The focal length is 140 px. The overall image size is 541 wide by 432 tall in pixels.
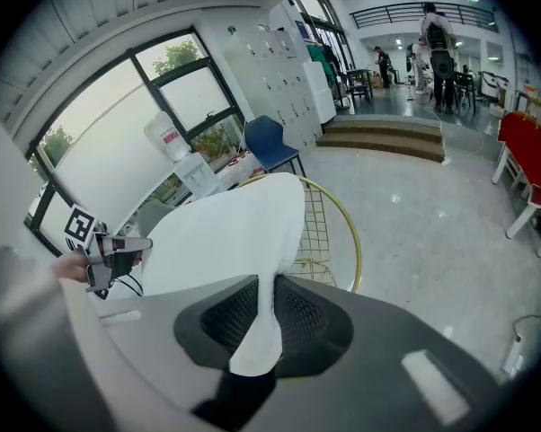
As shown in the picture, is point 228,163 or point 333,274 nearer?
point 333,274

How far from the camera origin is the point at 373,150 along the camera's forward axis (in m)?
1.409

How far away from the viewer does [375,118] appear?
1518 millimetres

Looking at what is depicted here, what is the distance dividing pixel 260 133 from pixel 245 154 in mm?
419

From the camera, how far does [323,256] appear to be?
89.9cm

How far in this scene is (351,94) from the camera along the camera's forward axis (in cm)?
220.6

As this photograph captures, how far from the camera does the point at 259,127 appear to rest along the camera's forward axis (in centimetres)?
128.8

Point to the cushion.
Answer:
[222,226]

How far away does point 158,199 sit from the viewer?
159.4cm

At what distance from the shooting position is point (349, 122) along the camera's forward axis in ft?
5.848

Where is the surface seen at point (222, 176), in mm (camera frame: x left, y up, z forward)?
(643, 527, 1716)

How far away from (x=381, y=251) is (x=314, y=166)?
129.4 cm

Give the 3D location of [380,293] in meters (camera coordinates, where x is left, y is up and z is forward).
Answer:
(-0.625, -0.444, 0.597)

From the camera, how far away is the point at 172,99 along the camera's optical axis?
114.1 centimetres

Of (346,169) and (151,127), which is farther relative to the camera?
(346,169)

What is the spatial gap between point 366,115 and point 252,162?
1.963m

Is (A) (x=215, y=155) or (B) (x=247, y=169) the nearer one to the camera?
(B) (x=247, y=169)

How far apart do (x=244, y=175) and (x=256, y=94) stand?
3.393 ft
